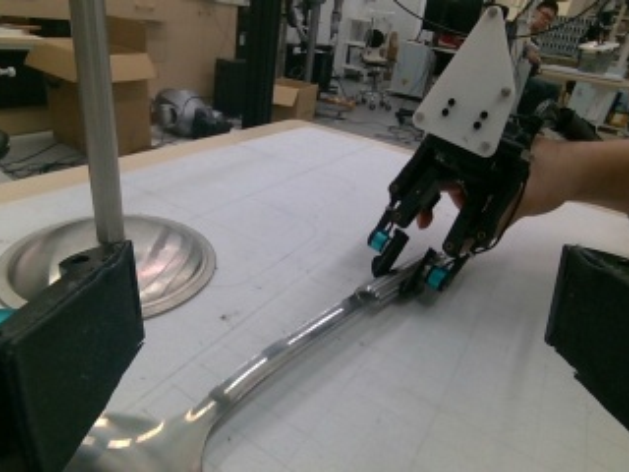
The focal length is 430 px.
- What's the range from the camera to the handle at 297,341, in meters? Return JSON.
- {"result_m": 0.262}
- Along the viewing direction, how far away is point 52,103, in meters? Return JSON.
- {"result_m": 2.203}
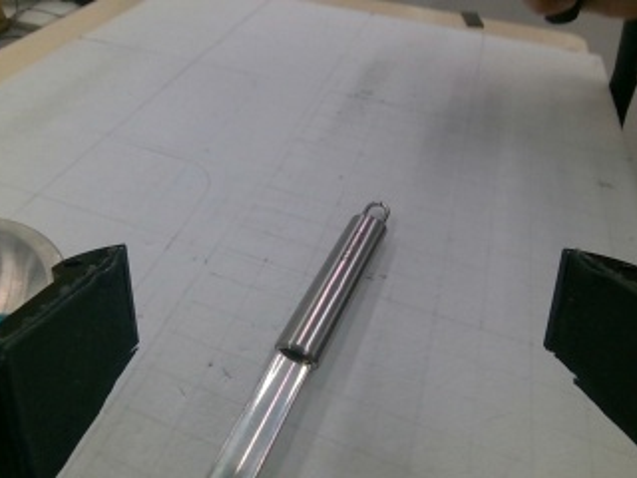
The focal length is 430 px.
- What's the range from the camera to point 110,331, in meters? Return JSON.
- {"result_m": 0.071}
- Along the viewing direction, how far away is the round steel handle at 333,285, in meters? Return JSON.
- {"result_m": 0.222}
